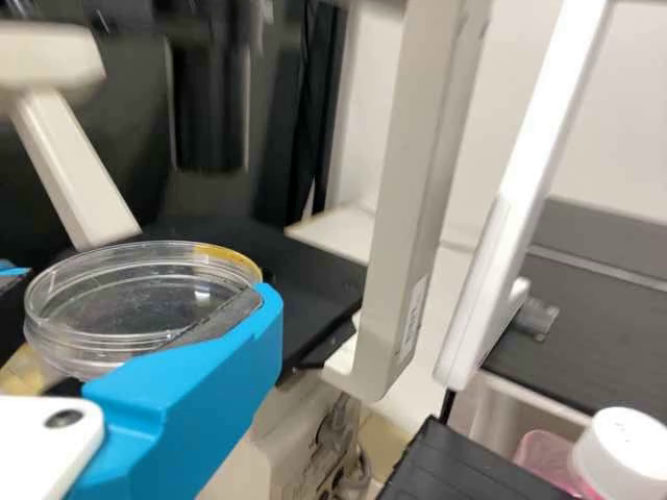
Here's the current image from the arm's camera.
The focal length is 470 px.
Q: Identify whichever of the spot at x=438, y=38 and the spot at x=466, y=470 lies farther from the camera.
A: The spot at x=466, y=470.
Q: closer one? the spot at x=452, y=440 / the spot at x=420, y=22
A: The spot at x=420, y=22.
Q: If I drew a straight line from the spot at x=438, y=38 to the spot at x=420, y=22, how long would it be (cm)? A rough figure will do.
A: 1 cm.
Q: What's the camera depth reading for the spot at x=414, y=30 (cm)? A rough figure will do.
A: 20 cm.
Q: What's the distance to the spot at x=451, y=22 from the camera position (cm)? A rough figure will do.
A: 19 cm.
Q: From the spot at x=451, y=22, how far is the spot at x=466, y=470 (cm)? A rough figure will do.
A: 21 cm.
